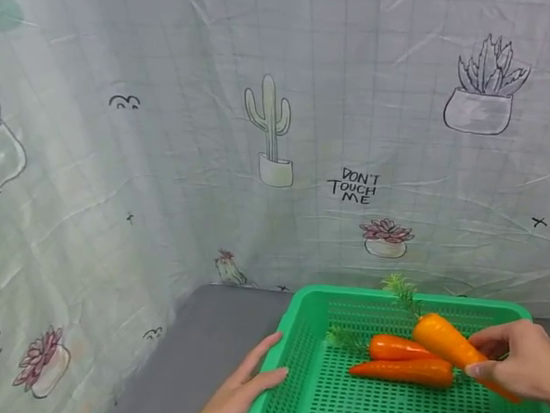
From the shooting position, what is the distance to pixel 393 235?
2.103 ft

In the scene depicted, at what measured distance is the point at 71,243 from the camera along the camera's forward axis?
1.960 feet

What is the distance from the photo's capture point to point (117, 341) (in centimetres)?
68.4

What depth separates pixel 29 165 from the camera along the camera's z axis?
55.3cm

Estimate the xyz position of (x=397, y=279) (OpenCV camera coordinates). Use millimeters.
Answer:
(147, 98, 510)

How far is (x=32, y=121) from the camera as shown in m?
0.552

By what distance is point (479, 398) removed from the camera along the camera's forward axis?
0.548 metres

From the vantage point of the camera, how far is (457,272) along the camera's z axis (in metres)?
0.644

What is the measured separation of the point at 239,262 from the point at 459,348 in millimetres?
420

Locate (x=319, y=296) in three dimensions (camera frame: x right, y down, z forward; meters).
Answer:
(0.064, 0.147, 0.645)

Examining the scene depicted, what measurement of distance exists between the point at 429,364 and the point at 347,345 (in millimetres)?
131

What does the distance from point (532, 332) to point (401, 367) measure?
23.2 cm

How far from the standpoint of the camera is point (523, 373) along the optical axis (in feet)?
1.217

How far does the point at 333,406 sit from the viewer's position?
22.88 inches

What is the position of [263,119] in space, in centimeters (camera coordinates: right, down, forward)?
(-1.2, -12.2, 59.3)
